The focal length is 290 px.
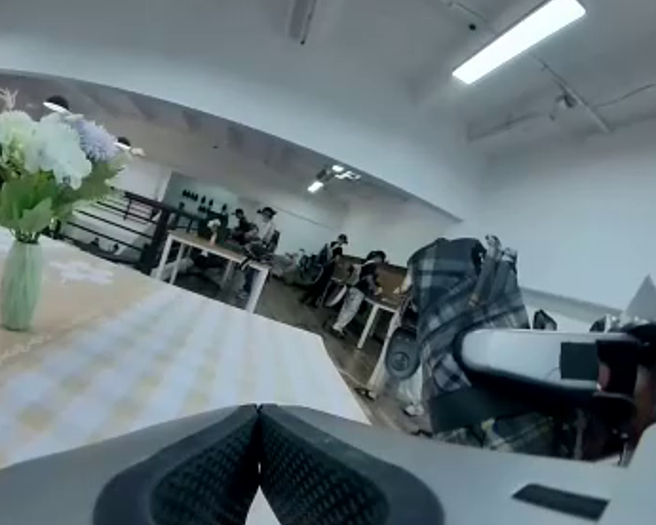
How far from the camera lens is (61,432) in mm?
174

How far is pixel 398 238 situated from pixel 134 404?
5.528 meters

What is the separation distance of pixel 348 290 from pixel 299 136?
8.314 feet

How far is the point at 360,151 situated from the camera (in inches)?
139.83

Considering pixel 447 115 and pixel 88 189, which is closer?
pixel 88 189

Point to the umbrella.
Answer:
(463, 309)

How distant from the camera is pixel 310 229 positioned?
5.802m

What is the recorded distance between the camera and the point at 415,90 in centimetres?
364.7

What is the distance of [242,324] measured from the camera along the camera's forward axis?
29.76 inches

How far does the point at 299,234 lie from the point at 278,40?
3478mm

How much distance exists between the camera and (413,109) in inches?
145.90

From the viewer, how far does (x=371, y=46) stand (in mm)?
3133

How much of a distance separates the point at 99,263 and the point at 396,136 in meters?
3.757

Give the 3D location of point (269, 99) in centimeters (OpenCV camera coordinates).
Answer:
(-64.2, -200.1, 321.0)

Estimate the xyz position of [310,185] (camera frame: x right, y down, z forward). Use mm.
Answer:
(-310, -1541, 5685)

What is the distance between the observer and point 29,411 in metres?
0.167

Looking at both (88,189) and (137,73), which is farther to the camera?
(137,73)

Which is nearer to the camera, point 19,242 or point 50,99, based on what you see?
point 19,242
